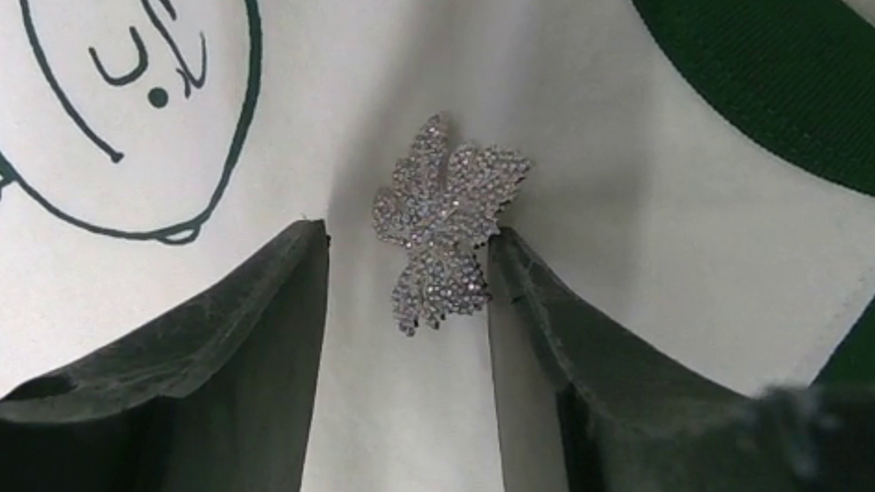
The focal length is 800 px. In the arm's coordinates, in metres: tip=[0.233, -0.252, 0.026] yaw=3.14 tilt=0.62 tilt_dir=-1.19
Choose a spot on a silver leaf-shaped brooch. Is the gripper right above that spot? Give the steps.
Silver leaf-shaped brooch: at (448, 222)
Spot straight below the gripper: (425, 210)
Error right in the picture ≈ 0.005 m
Error up in the picture ≈ -0.002 m
Picture right, in the arm's axes = (cos(yaw), sin(yaw)) = (cos(3.14), sin(3.14)) = (-1.000, 0.002)
Picture up, in the arm's axes = (-sin(yaw), cos(yaw)) = (-0.002, -1.000)
Move = error right * picture right + error up * picture up = 0.005 * (-1.000, 0.002) + (-0.002) * (-0.002, -1.000) = (-0.005, 0.002) m
Goal = tip + move = (0.233, -0.252) + (-0.005, 0.002) = (0.228, -0.250) m
Length of the move = sqrt((-0.005)^2 + 0.002^2) = 0.005 m
Lined up (within 0.02 m)? 0.005 < 0.02, so yes
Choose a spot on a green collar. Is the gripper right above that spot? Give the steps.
Green collar: at (761, 65)
Spot straight below the gripper: (425, 210)
Error right in the picture ≈ 0.061 m
Error up in the picture ≈ 0.033 m
Picture right, in the arm's axes = (cos(yaw), sin(yaw)) = (cos(3.14), sin(3.14)) = (-1.000, 0.002)
Picture up, in the arm's axes = (-sin(yaw), cos(yaw)) = (-0.002, -1.000)
Move = error right * picture right + error up * picture up = 0.061 * (-1.000, 0.002) + 0.033 * (-0.002, -1.000) = (-0.061, -0.033) m
Goal = tip + move = (0.233, -0.252) + (-0.061, -0.033) = (0.172, -0.285) m
Length of the move = sqrt((-0.061)^2 + (-0.033)^2) = 0.069 m
Lined up (within 0.02 m)? 0.069 >= 0.02, so no
